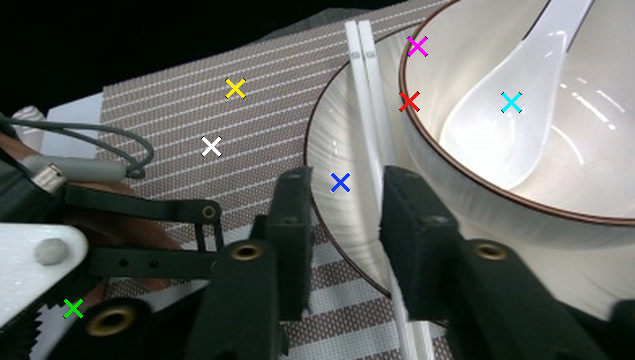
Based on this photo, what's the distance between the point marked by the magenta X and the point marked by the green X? It comes to 22.1 cm.
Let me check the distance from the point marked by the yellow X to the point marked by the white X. roughly 5.2 cm
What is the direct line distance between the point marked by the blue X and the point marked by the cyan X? 8.7 cm
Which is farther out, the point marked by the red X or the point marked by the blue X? The point marked by the blue X is the farther one.
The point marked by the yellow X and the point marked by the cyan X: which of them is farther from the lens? The point marked by the yellow X, I'd say.
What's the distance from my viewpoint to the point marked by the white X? About 23.1 cm.
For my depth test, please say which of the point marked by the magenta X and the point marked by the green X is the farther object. the point marked by the green X
